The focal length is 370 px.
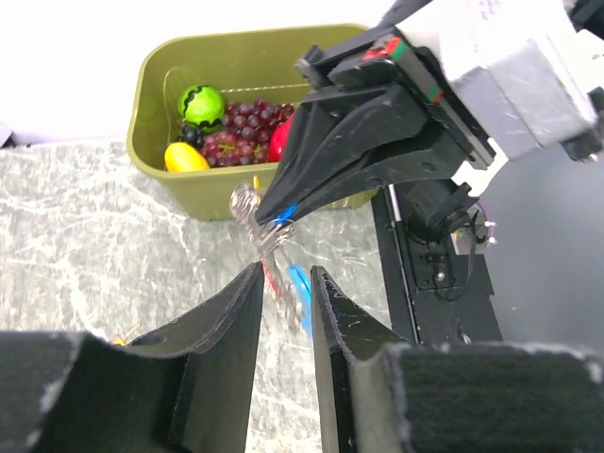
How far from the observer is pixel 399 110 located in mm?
144

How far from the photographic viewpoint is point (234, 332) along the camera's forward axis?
0.091 meters

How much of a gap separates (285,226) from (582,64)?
16.4 cm

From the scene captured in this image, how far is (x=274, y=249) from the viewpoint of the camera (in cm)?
23.7

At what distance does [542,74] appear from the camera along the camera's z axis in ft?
0.300

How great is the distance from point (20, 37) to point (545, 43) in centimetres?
73.9

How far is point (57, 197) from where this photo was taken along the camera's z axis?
2.140 feet

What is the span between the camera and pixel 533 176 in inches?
25.08

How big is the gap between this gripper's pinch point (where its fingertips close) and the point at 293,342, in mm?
403

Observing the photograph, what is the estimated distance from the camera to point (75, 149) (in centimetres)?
70.3

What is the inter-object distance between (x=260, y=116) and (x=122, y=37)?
0.826ft

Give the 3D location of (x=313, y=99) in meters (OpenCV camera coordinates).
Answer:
(0.007, -0.074, 0.210)

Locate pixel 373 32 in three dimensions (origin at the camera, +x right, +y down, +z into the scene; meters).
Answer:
(0.032, -0.088, 0.164)

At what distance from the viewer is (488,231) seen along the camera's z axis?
1.930ft

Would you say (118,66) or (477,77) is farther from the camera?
(118,66)

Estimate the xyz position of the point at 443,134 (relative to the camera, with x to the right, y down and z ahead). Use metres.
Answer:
(0.060, -0.040, 0.154)

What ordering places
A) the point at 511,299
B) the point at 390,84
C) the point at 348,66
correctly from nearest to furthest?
the point at 390,84 < the point at 348,66 < the point at 511,299

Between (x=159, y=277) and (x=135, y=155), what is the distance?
0.201 metres

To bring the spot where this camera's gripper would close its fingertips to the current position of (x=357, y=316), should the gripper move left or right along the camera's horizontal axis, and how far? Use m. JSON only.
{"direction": "right", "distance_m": 0.020}

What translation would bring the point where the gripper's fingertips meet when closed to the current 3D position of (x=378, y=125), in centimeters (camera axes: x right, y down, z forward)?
(3.9, -6.2, 0.7)

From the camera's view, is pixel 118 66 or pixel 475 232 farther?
pixel 118 66

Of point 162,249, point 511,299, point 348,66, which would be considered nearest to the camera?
point 348,66

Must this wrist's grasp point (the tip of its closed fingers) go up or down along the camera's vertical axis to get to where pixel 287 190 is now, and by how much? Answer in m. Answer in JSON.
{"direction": "up", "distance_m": 0.040}

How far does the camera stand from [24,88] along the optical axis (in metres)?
0.651

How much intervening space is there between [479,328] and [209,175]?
42.8cm

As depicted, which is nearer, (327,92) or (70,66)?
(327,92)

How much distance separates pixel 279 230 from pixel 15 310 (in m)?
0.553
